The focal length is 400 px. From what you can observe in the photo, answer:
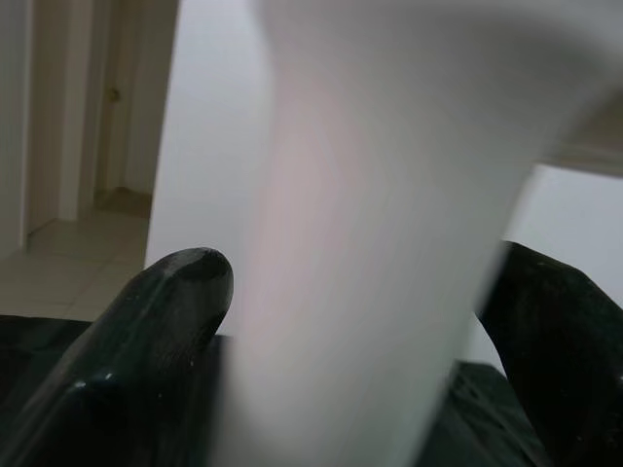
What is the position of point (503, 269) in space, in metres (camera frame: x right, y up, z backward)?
(0.037, -0.007, -0.077)

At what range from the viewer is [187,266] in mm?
74

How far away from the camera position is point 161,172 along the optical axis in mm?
596

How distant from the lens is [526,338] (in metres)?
0.075

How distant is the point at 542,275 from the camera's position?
69mm

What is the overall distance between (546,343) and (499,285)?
0.013 m

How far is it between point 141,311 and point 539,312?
0.067 meters

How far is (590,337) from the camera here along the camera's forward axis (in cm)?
6.0

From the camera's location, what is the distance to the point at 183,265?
0.242ft

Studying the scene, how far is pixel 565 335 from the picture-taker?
65mm

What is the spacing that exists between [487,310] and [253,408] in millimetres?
51

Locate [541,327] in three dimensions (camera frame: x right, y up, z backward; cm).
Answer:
(4.0, -1.7, -7.1)

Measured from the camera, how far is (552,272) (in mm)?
69

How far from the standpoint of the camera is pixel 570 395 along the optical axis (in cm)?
6.6

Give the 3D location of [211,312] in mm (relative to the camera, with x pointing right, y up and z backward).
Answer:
(-20, -16, -78)
